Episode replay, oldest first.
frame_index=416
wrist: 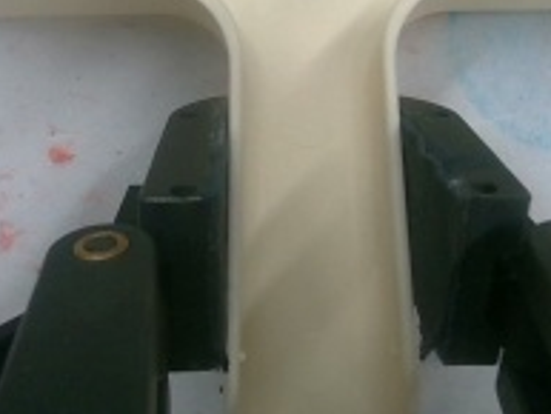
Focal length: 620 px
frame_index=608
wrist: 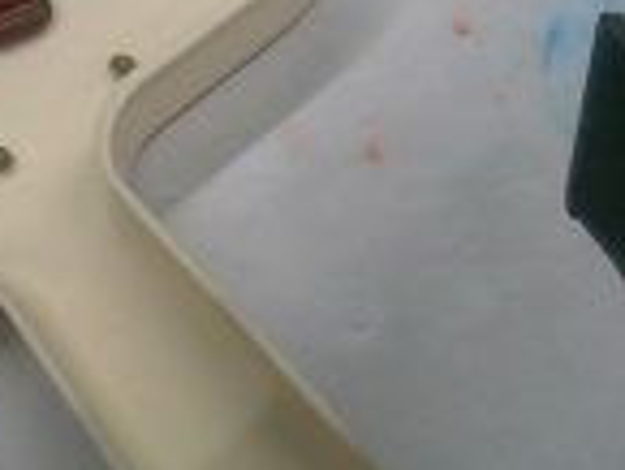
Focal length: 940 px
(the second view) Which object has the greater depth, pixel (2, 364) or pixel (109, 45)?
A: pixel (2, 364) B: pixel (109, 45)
B
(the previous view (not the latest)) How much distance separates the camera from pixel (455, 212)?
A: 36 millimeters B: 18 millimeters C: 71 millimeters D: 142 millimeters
C
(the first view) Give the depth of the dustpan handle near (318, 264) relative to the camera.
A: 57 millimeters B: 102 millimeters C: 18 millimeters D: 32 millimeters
B
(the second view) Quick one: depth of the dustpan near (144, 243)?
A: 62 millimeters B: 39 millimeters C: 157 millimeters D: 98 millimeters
C
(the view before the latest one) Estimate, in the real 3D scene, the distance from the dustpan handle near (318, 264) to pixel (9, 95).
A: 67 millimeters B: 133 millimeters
A
